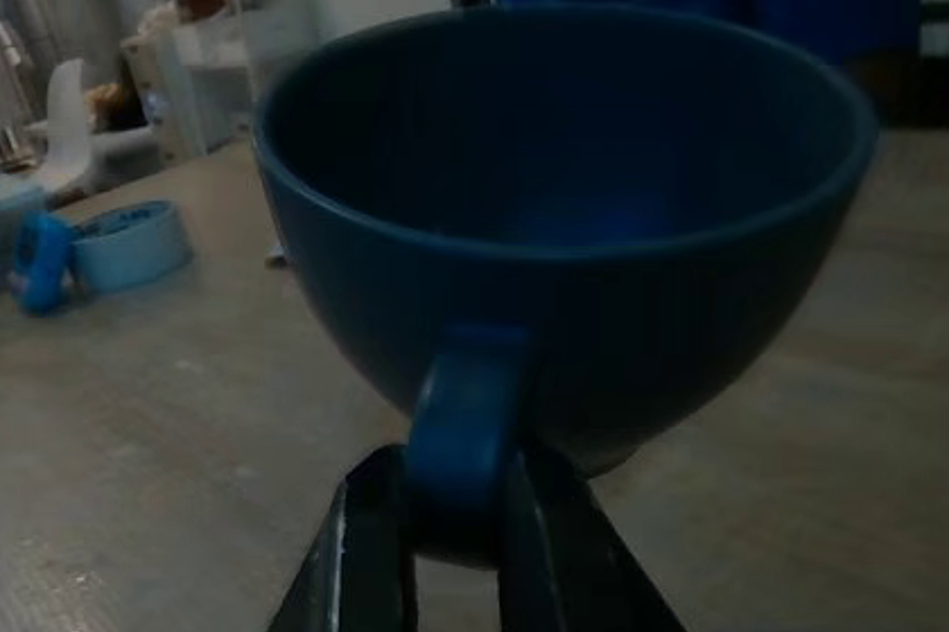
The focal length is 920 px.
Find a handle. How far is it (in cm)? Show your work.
Location: (471, 402)
Edge pixels: (413, 434), (511, 450)
Span in the image = √((511 - 413)² + (450 - 434)²) = 99 px
Physical span ≈ 1.1 cm
Distance from the camera = focal length · physical span / span in the image = 920 · 1.1 / 99 = 10.2 cm
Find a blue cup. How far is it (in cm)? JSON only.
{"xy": [556, 217], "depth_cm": 19.8}
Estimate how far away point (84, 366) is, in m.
0.533
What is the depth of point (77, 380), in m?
0.515
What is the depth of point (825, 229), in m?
0.121
